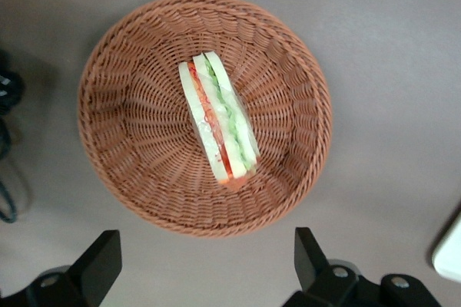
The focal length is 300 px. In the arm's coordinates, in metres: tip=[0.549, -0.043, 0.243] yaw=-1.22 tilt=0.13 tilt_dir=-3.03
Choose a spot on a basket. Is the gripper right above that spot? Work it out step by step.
Basket: at (116, 153)
Spot straight below the gripper: (238, 151)
Error right in the image ~ -0.161 m
Error up in the image ~ -0.034 m
Image right, in the arm's axes = (cos(yaw), sin(yaw)) = (cos(-1.22), sin(-1.22)) = (0.344, -0.939)
Image up, in the arm's axes = (-sin(yaw), cos(yaw)) = (0.939, 0.344)
Move = error right * image right + error up * image up = -0.161 * (0.344, -0.939) + (-0.034) * (0.939, 0.344) = (-0.087, 0.139) m
Target = tip + move = (0.549, -0.043) + (-0.087, 0.139) = (0.462, 0.096) m
Length of the move = sqrt((-0.087)**2 + 0.139**2) = 0.164 m
Lined up (within 0.02 m)? 0.164 >= 0.02, so no
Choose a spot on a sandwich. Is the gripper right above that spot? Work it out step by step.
Sandwich: at (219, 119)
Spot straight below the gripper: (238, 151)
Error right in the image ~ -0.019 m
Error up in the image ~ 0.026 m
Image right, in the arm's axes = (cos(yaw), sin(yaw)) = (cos(-1.22), sin(-1.22)) = (0.344, -0.939)
Image up, in the arm's axes = (-sin(yaw), cos(yaw)) = (0.939, 0.344)
Move = error right * image right + error up * image up = -0.019 * (0.344, -0.939) + 0.026 * (0.939, 0.344) = (0.018, 0.027) m
Target = tip + move = (0.549, -0.043) + (0.018, 0.027) = (0.567, -0.016) m
Length of the move = sqrt(0.018**2 + 0.027**2) = 0.032 m
Lined up (within 0.02 m)? 0.032 >= 0.02, so no
